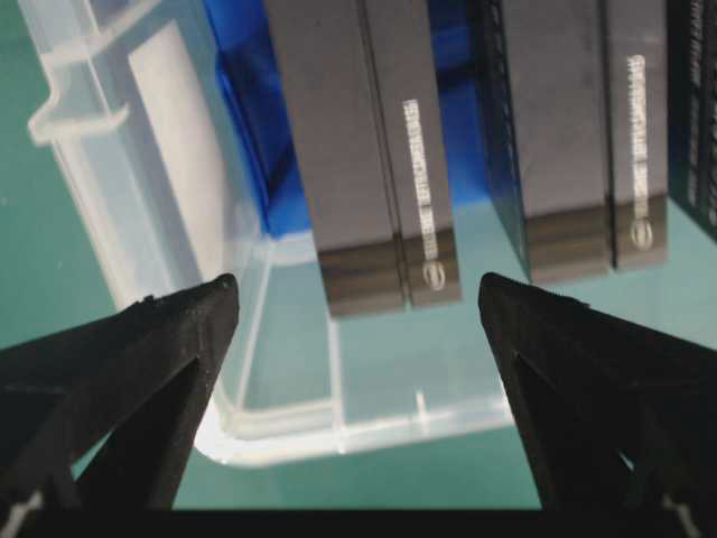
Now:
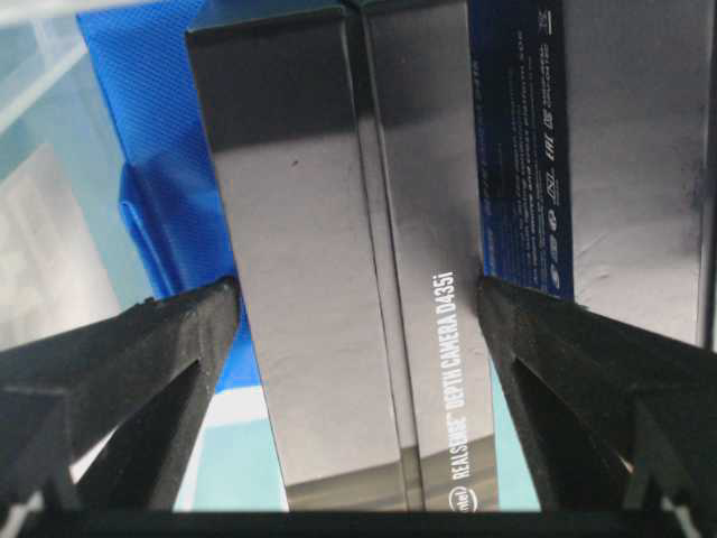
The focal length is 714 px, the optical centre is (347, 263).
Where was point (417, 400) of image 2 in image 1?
[400, 200]
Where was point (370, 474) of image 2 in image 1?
[374, 253]
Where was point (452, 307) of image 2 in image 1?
[418, 137]
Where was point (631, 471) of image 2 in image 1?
on the gripper
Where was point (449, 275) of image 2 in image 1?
[415, 116]
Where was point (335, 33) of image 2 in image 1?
out of view
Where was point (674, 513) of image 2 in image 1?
on the gripper
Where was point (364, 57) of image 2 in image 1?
out of view
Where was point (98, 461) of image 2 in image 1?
moved
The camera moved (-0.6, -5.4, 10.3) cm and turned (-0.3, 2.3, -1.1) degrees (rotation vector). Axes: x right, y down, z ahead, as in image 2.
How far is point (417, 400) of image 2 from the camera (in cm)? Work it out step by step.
Match in image 1: (400, 200)
Lens distortion: small
Corrected for the turn = (400, 200) rotated by (0.3, -2.3, 1.1) degrees = (373, 197)
Disparity in y = 197 - 400 = -203 px
Pixels from centre = 197 - 263 = -66 px
Depth = (focal length * move down - pixels from centre * move ahead) / disparity = (714 * (-5.4) - (-66) * 10.3) / (-203) = (-3855.6 - (-679.8)) / (-203) = -3175.8 / (-203) = 15.6 cm
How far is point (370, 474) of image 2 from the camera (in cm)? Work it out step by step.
Match in image 1: (374, 253)
Lens distortion: small
Corrected for the turn = (374, 253) rotated by (0.3, -2.3, 1.1) degrees = (346, 250)
Disparity in y = 250 - 474 = -224 px
Pixels from centre = 250 - 263 = -13 px
Depth = (focal length * move down - pixels from centre * move ahead) / disparity = (714 * (-5.4) - (-13) * 10.3) / (-224) = (-3855.6 - (-133.9)) / (-224) = -3721.7 / (-224) = 16.6 cm
